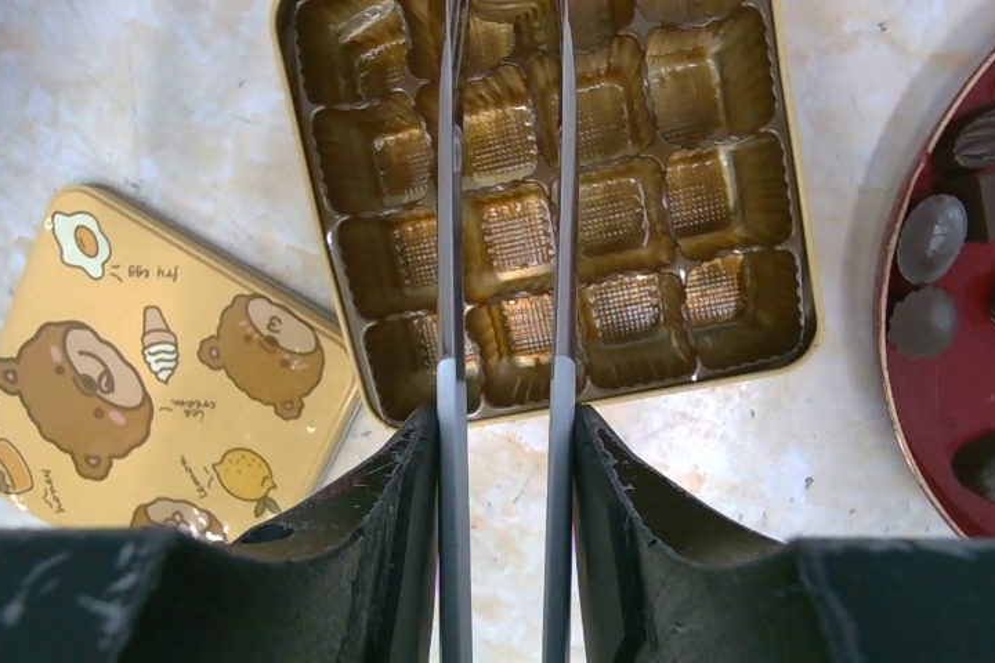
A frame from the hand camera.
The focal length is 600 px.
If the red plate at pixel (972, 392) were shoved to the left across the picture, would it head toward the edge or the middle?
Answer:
the middle
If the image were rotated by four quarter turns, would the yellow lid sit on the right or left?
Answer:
left
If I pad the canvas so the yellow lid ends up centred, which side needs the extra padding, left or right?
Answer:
left
